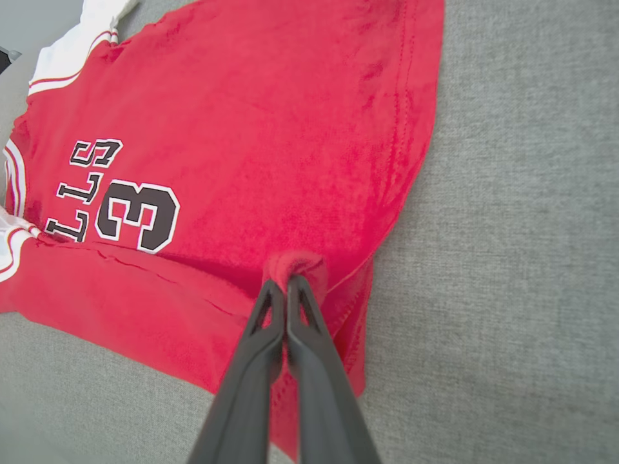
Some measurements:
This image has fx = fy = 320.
Query: Find the distance between the spot at x=330, y=405 and the camera.
A: 0.082 meters
B: 0.057 meters
Result: B
Query: Is the spot at x=166, y=85 further away from the camera than the spot at x=521, y=296?
A: Yes
B: No
Result: A
Query: Depth-wise, which is further back, the spot at x=325, y=363 or the spot at x=49, y=215?
A: the spot at x=49, y=215
B: the spot at x=325, y=363
Result: A
Query: What depth would a depth sensor at the camera report for the spot at x=405, y=102?
A: 0.142 meters
B: 0.221 meters
C: 0.091 meters
Result: A
Query: How far would I have to move to get from the spot at x=405, y=102 to the spot at x=49, y=215 in a straight line?
A: 0.155 meters
B: 0.286 meters
Result: B
Query: Please report the distance between the lens and the spot at x=147, y=234.
A: 0.018 meters
B: 0.040 meters
C: 0.192 meters
D: 0.087 meters
Result: C
Query: what's the real distance the spot at x=166, y=85 to the spot at x=147, y=234
A: 0.195 meters
B: 0.102 meters
Result: B
